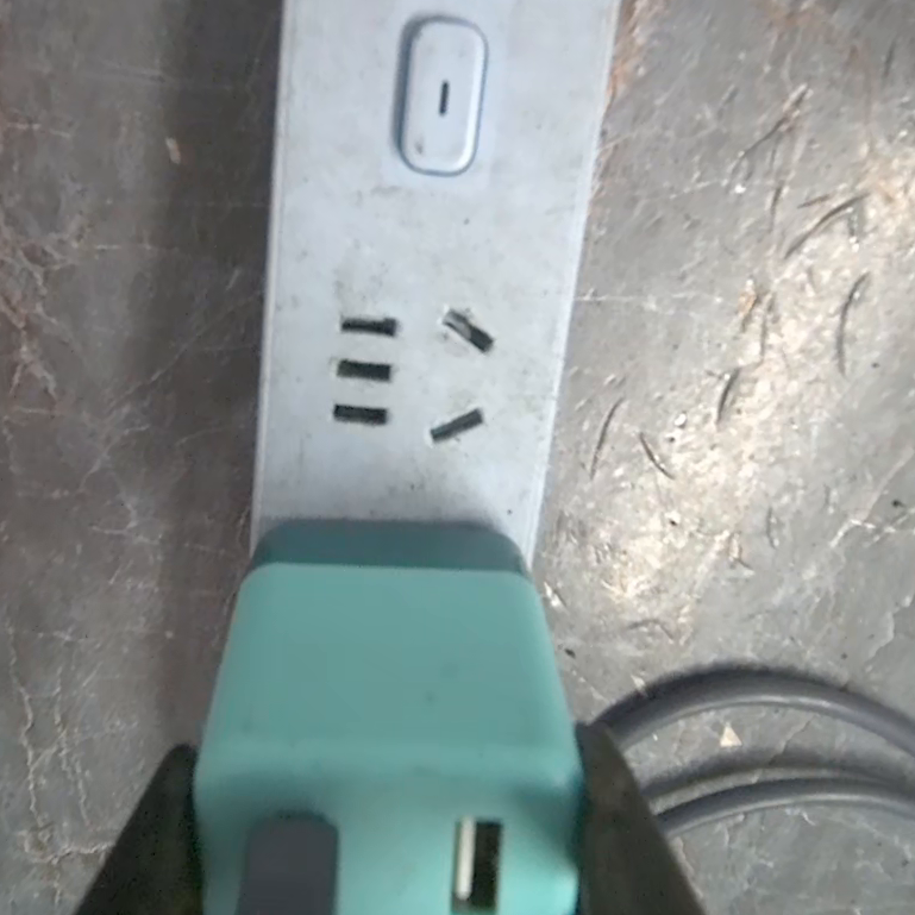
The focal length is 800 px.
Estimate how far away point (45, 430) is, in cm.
14.0
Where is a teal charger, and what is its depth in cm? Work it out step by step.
Pixel: (392, 716)
Endpoints: (202, 738), (576, 746)
Span in pixels = √((576 − 202)² + (746 − 738)²) = 374 px
Actual span ≈ 3.7 cm
Distance = focal length × actual span / span in pixels = 800 × 3.7 / 374 = 7.9 cm
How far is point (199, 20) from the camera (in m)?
0.124
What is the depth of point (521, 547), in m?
0.122
